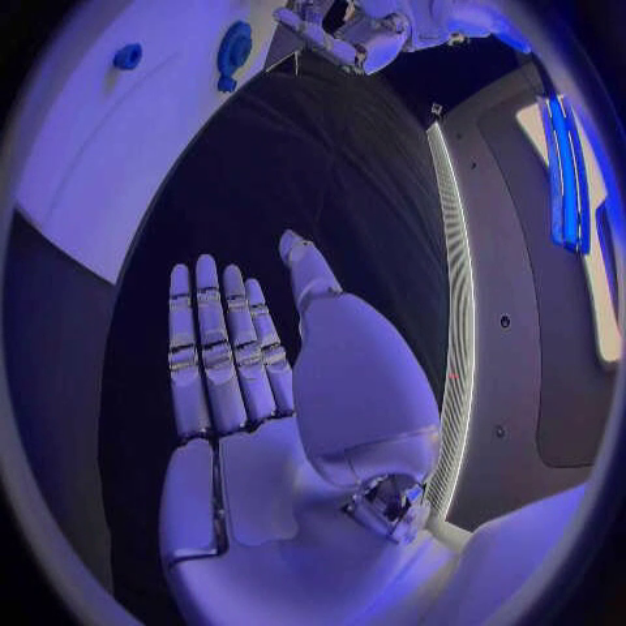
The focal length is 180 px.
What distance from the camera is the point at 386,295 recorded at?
0.86 m

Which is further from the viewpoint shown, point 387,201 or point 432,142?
point 432,142

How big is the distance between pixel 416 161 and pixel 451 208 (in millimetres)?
588

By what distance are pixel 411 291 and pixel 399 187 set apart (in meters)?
0.61

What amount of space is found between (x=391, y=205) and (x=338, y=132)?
479 mm

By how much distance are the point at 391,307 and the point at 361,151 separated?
0.75 m

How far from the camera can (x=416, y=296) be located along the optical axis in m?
1.02

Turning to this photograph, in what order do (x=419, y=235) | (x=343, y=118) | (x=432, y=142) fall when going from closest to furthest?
(x=343, y=118) → (x=419, y=235) → (x=432, y=142)

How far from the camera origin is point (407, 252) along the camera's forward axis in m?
1.00

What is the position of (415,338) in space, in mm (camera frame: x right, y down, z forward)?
(675, 132, 990)

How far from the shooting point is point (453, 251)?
137.7 cm

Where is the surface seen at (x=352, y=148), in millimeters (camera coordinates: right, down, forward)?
(246, -742, 806)

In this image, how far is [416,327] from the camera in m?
1.00

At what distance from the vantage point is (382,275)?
84.9 centimetres

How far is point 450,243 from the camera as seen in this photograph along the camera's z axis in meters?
1.40

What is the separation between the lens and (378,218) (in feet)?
2.85

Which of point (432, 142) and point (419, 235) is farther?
point (432, 142)

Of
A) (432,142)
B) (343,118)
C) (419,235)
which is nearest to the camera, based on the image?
(343,118)

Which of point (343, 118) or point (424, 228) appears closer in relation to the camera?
point (343, 118)

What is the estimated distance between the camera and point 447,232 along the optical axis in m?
1.43

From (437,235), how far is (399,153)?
695 millimetres

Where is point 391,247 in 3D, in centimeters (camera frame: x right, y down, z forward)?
(47.3, -29.9, 91.0)

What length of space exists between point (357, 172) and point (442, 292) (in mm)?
1131
